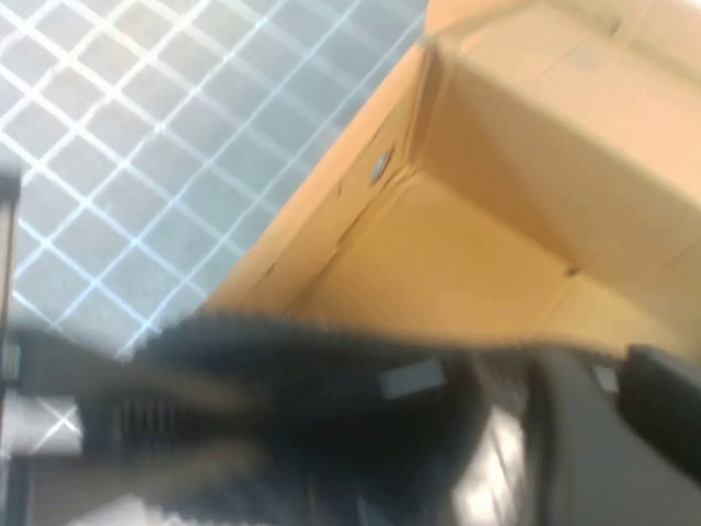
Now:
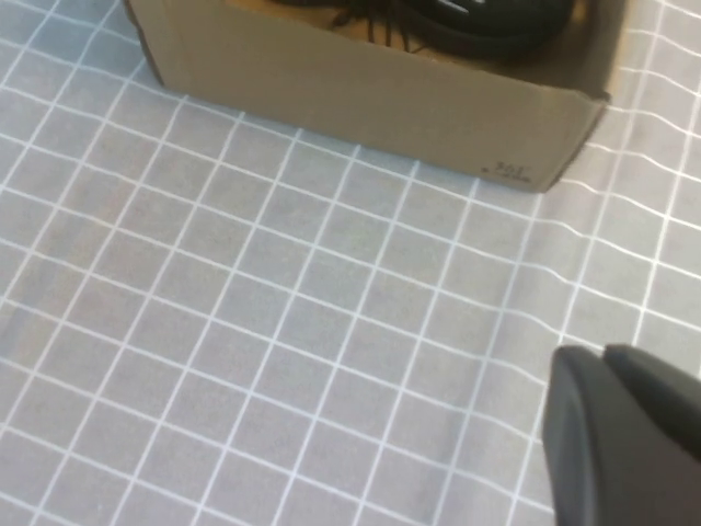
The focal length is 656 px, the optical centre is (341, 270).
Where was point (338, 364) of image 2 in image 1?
out of view
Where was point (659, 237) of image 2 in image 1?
out of view
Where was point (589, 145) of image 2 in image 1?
out of view
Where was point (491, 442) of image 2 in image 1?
out of view
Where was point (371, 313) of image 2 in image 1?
out of view
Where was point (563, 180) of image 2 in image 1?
out of view
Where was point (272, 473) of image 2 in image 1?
out of view
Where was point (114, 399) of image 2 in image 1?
out of view
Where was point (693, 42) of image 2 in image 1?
out of view
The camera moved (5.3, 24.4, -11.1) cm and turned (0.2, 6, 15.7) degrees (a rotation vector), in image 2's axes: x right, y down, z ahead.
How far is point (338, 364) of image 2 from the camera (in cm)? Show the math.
Match in image 1: out of view, so can't triangulate
Depth by eye ≈ 45.6 cm
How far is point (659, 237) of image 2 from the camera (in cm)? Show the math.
Match in image 1: out of view, so can't triangulate
Depth by eye ≈ 48.6 cm
